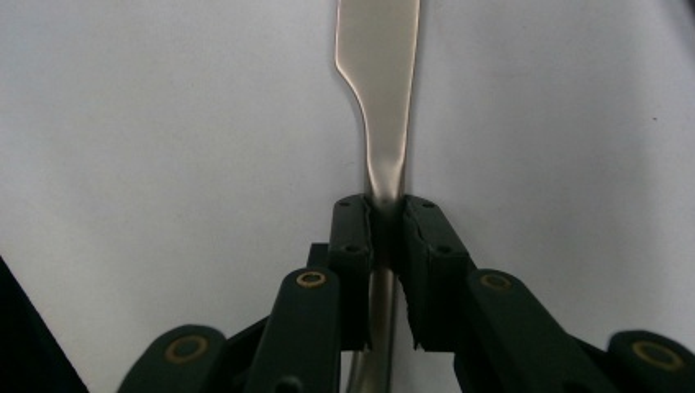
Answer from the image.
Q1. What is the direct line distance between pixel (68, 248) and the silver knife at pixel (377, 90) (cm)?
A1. It comes to 10.4 centimeters.

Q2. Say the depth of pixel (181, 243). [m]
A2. 0.106 meters, roughly.

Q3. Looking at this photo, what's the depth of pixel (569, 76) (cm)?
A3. 9.4 centimeters.

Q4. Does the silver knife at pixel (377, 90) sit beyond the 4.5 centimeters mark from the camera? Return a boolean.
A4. true

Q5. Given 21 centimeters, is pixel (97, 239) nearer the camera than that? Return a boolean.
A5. true

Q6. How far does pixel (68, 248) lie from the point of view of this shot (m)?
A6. 0.107 meters.

